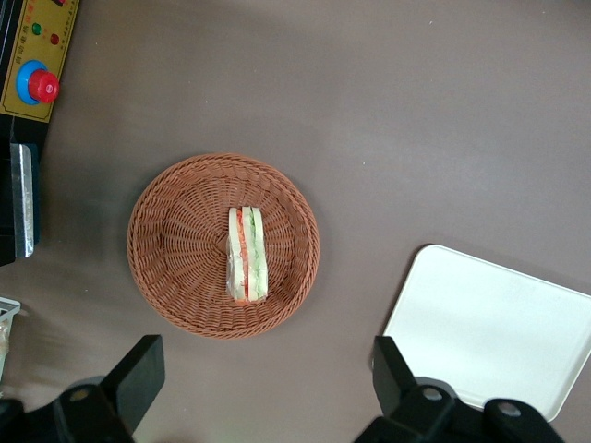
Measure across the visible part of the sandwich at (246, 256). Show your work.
Actual size ≈ 5.4 cm
Opposite edges: (228, 256), (265, 256)
Apparent size = 265 − 228 = 37 px
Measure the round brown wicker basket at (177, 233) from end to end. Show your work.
Actual size ≈ 29.1 cm
Opposite edges: (127, 246), (319, 246)
Apparent size = 319 − 127 = 192 px
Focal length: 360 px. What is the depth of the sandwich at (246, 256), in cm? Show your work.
Depth = focal length × actual size / apparent size = 360 × 5.4 / 37 = 52.5 cm
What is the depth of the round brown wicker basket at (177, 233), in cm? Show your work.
Depth = focal length × actual size / apparent size = 360 × 29.1 / 192 = 54.6 cm
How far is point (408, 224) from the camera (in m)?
0.602
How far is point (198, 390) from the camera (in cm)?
65.1
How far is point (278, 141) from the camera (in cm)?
57.0
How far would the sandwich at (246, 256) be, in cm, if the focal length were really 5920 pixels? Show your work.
Depth = focal length × actual size / apparent size = 5920 × 5.4 / 37 = 864.0 cm
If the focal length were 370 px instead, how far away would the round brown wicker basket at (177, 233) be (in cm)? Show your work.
Depth = focal length × actual size / apparent size = 370 × 29.1 / 192 = 56.1 cm
